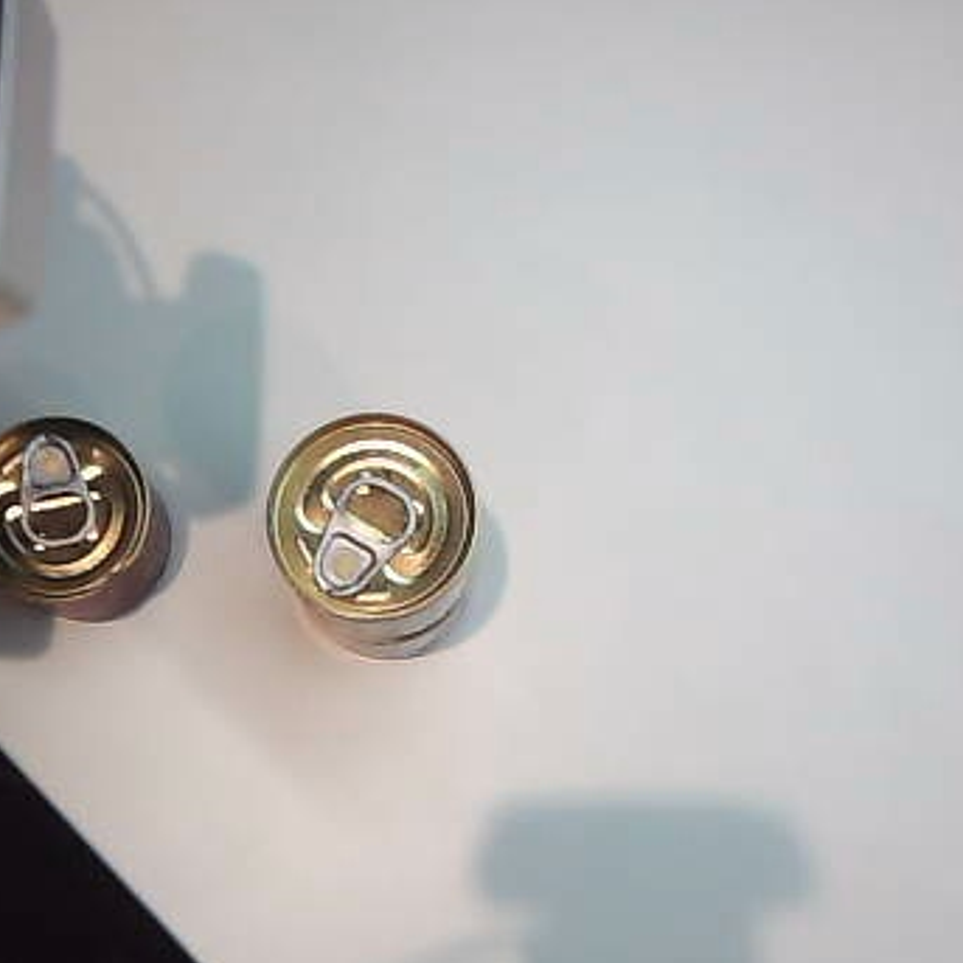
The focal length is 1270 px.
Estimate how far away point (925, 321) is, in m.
0.400
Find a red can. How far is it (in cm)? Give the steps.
Pixel: (63, 512)
Edges: (0, 580), (136, 463)
Size in pixels = sqrt((136 - 0)^2 + (580 - 463)^2) = 179 px
Physical size ≈ 5.1 cm
Distance from the camera = focal length * physical size / size in pixels = 1270 * 5.1 / 179 = 36.2 cm
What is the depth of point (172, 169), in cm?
41.6
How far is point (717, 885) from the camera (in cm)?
38.0
